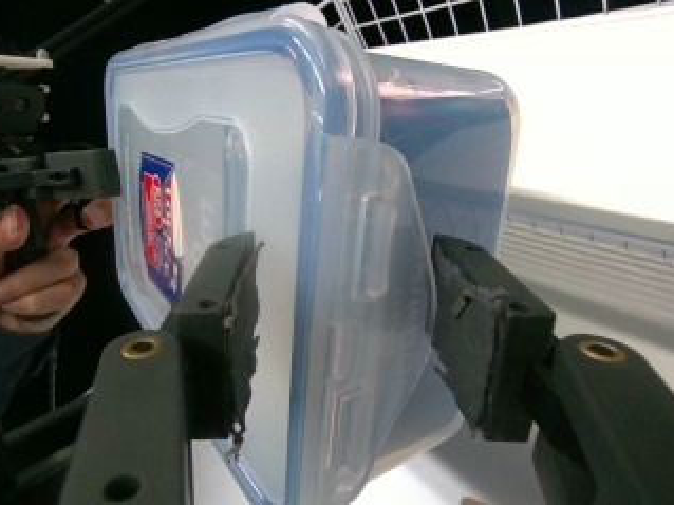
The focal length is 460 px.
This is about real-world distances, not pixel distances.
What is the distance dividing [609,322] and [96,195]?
336mm

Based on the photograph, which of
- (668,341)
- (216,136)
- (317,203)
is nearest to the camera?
(317,203)

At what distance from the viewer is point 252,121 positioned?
0.312 feet

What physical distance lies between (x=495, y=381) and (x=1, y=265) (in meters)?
0.287

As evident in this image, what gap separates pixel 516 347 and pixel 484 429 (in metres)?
0.016

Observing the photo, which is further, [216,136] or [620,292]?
[620,292]

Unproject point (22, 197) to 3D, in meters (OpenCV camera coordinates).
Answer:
(-0.166, -0.029, 0.227)

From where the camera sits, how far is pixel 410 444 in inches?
5.46

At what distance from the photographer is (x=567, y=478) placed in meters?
0.065

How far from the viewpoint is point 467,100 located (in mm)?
106

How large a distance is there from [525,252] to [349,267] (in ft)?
1.191

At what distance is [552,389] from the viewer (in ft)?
0.231

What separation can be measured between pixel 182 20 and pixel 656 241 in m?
1.016

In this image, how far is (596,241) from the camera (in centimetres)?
38.8

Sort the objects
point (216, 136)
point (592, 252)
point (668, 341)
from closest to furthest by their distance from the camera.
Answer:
point (216, 136) < point (668, 341) < point (592, 252)

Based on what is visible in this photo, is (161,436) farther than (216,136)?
No

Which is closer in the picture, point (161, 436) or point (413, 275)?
point (161, 436)

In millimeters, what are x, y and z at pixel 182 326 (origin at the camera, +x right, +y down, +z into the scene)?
(-23, 11, 67)

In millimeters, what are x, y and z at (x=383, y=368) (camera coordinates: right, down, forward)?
(10, 25, 98)

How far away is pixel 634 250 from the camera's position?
36.7 cm

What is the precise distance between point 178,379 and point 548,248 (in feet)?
1.311

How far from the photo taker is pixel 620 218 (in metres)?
0.397

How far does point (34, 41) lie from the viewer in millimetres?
899
